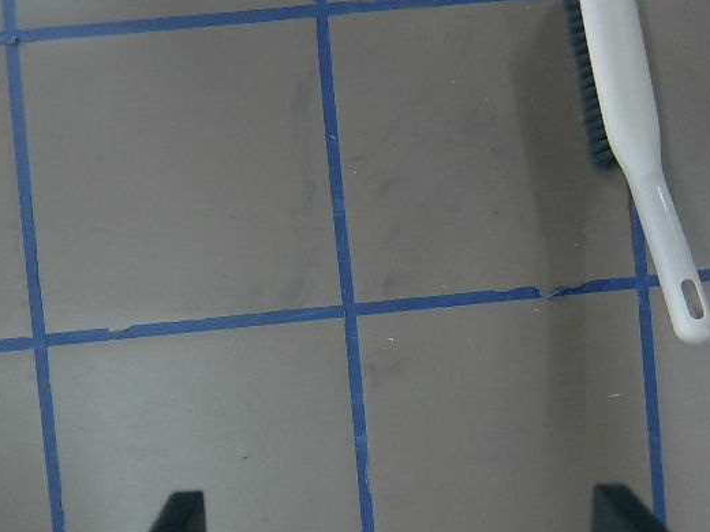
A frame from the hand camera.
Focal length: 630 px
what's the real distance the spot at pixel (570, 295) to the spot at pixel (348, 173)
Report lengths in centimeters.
It's about 20.4cm.

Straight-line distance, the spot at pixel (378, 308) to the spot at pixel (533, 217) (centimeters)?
About 14.5cm apart.

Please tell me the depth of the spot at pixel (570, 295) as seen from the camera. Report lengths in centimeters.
I'd estimate 51.2cm.

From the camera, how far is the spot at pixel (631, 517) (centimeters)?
The spot at pixel (631, 517) sits about 12.8cm away.

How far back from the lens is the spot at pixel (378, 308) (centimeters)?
Roughly 50.7cm from the viewpoint.

